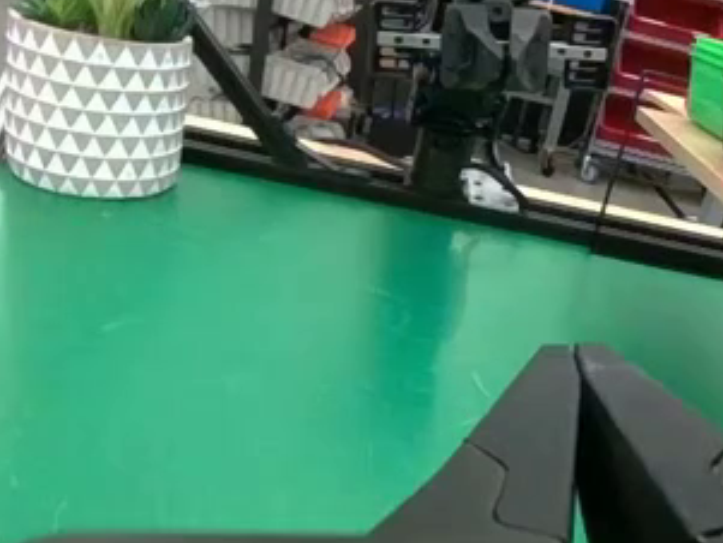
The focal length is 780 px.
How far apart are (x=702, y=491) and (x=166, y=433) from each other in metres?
0.338

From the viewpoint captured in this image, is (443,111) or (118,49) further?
(443,111)

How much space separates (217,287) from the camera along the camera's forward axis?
1.725 feet

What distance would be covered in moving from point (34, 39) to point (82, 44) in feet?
0.117

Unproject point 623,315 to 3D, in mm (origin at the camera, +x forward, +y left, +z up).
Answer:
(591, -206, -35)

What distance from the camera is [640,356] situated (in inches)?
20.85

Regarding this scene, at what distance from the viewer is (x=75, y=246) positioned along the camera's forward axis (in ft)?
1.801

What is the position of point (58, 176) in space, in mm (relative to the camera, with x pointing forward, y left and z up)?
(627, 222, 72)

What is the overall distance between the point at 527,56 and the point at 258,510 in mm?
359

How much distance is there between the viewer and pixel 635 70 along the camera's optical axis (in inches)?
186.95

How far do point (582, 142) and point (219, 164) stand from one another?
457.4cm

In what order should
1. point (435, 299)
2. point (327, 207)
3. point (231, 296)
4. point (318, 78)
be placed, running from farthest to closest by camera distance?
point (318, 78), point (327, 207), point (435, 299), point (231, 296)

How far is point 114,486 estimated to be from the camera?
33.7 centimetres

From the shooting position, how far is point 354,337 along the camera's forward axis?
1.611 ft

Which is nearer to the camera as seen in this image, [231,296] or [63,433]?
[63,433]

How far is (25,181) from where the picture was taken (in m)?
0.641

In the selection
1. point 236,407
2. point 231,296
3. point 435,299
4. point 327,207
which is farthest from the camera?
point 327,207

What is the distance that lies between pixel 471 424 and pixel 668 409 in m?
0.348

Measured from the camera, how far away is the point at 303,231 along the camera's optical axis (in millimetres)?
648

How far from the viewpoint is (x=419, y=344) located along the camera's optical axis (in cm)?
49.4

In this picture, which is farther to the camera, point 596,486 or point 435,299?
point 435,299

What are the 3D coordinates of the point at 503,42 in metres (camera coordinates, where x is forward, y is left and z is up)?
(0.514, -0.096, 0.155)

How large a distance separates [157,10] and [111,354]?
310mm
